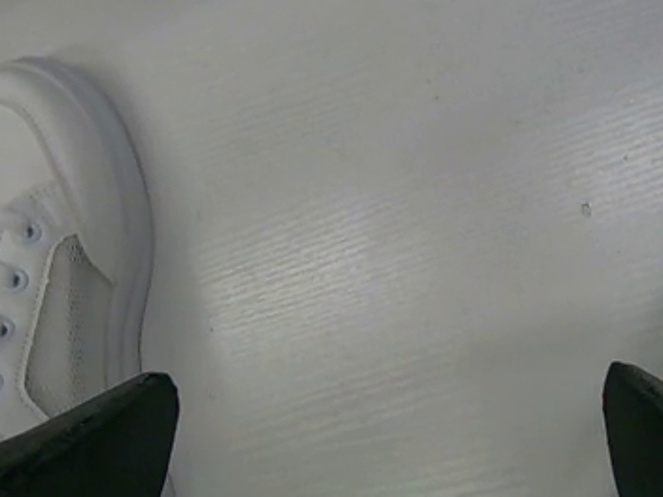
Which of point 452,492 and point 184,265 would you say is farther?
point 184,265

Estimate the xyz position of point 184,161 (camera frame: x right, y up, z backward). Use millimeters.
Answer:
(-64, 38, -340)

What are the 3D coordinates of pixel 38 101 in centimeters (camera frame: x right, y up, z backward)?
(-12.2, 6.1, -33.1)

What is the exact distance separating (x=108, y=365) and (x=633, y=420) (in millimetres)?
247

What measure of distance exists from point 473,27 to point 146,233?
167 mm

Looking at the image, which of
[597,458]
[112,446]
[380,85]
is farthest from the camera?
[380,85]

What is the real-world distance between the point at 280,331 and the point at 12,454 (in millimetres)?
224

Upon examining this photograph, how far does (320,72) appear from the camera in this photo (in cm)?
32.2

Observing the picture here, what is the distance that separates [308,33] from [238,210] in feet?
0.267

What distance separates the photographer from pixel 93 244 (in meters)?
0.322

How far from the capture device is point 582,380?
28.7cm

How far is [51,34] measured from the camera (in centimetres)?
36.2

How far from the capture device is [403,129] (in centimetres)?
31.1

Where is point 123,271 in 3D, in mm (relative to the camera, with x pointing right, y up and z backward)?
(-89, -10, -335)

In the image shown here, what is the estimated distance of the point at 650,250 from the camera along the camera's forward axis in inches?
11.02

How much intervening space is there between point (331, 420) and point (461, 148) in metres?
0.127

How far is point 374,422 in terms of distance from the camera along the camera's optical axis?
1.023 feet

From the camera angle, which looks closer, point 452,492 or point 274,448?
point 452,492

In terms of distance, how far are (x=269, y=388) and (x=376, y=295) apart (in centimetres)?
6.3

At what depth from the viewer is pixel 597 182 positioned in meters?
0.287

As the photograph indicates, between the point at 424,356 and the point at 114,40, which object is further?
the point at 114,40

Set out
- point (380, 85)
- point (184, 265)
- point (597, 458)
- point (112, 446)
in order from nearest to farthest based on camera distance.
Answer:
point (112, 446), point (597, 458), point (380, 85), point (184, 265)

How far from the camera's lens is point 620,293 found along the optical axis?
0.283 meters
